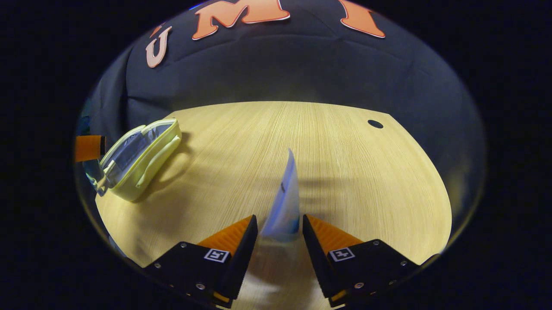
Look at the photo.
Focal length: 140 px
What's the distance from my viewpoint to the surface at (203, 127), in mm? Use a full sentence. The distance between the lens and the surface at (203, 127) is 386 mm.
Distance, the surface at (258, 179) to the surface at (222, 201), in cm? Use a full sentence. The real-world distance between the surface at (258, 179) and the surface at (222, 201) is approximately 7.0 cm.
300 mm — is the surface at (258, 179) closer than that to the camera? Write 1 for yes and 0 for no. 1
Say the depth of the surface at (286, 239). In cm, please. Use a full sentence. Looking through the camera, the surface at (286, 239) is about 14.1 cm away.
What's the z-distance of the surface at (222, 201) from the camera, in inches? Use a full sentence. The surface at (222, 201) has a depth from the camera of 7.5 in.
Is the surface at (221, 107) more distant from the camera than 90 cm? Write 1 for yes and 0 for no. 0
